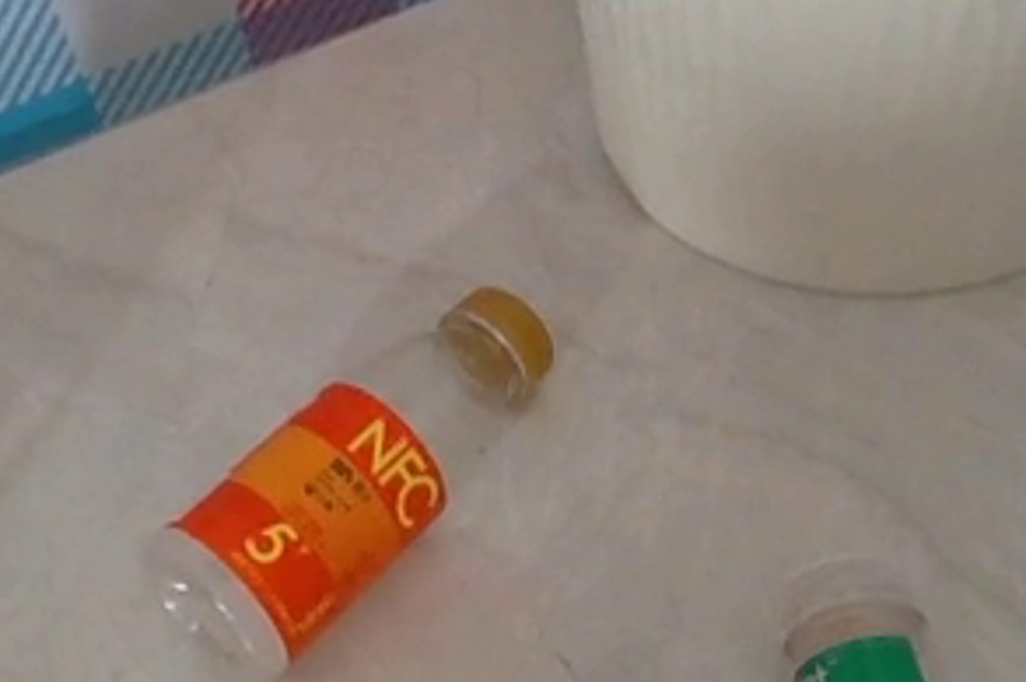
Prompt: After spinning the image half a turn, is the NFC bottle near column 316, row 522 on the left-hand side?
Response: No.

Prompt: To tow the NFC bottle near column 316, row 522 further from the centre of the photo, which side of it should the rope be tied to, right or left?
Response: Left.

